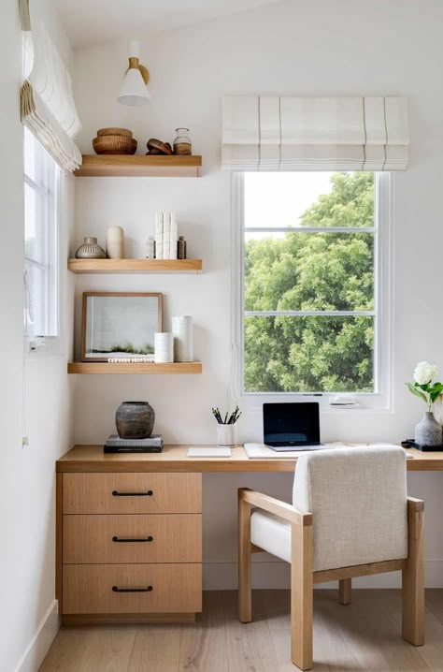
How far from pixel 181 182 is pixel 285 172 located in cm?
56

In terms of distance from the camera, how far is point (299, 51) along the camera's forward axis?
11.2ft

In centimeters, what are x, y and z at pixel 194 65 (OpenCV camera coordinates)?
(-14, -141, 340)

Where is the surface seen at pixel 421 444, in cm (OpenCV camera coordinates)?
(98, 53, 321)

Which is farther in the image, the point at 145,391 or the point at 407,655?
the point at 145,391

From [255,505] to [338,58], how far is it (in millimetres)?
2309

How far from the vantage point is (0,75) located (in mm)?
2139

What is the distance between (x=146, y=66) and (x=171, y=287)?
3.77ft

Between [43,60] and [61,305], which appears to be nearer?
[43,60]

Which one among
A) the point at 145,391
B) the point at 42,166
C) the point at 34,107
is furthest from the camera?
the point at 145,391

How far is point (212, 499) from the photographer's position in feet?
11.2

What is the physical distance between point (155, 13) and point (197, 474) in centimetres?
220

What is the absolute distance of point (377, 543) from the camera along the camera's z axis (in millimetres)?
2631

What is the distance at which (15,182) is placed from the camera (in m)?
2.30

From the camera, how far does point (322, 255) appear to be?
11.4 ft

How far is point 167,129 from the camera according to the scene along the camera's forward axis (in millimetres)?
3398

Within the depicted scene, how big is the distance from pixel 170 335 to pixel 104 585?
1.18 metres

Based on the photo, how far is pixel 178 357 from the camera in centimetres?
326

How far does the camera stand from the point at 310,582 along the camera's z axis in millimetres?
2521

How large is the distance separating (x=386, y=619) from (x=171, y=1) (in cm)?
305

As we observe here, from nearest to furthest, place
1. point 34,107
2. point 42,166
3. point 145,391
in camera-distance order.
1. point 34,107
2. point 42,166
3. point 145,391

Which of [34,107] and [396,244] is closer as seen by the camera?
[34,107]

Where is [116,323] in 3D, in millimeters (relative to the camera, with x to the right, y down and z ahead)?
(-541, -65, 3357)
